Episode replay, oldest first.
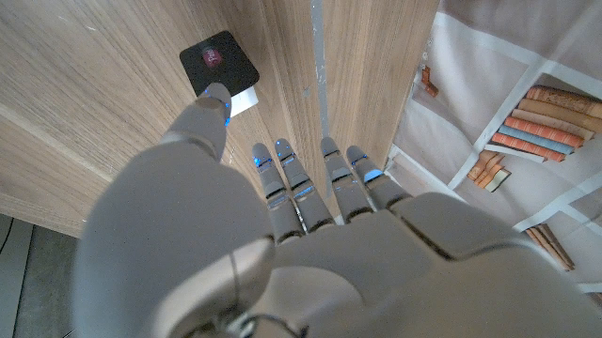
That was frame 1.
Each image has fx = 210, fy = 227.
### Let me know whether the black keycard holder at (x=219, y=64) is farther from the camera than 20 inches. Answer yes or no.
no

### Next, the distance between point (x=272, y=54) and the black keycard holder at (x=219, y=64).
3.8 inches

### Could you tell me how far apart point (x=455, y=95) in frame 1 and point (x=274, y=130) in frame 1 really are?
15.6 inches

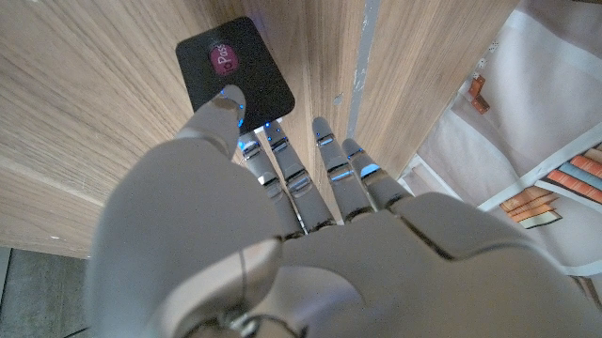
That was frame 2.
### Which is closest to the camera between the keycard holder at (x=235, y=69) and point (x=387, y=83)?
the keycard holder at (x=235, y=69)

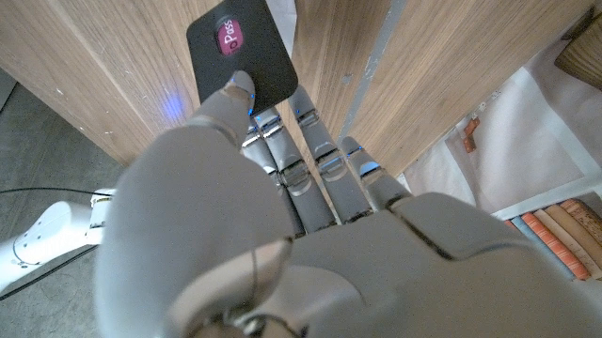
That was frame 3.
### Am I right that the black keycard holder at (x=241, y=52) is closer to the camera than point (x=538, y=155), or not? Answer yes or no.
yes

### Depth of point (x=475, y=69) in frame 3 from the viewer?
13.3 inches

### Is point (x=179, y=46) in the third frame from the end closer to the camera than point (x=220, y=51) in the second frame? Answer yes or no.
no

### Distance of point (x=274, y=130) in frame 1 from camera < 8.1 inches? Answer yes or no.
no

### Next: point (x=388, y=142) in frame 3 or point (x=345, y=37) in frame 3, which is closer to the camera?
point (x=345, y=37) in frame 3

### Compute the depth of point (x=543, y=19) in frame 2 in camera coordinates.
11.5 inches

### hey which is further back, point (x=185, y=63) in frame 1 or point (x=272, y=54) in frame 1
point (x=272, y=54) in frame 1

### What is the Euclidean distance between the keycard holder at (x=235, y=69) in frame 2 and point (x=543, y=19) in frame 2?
16.9 inches

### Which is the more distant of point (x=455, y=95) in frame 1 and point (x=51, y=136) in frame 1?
point (x=455, y=95) in frame 1

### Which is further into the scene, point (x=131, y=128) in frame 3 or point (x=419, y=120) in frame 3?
point (x=419, y=120) in frame 3

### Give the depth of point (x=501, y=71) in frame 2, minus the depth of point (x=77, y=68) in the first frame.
5.9 inches

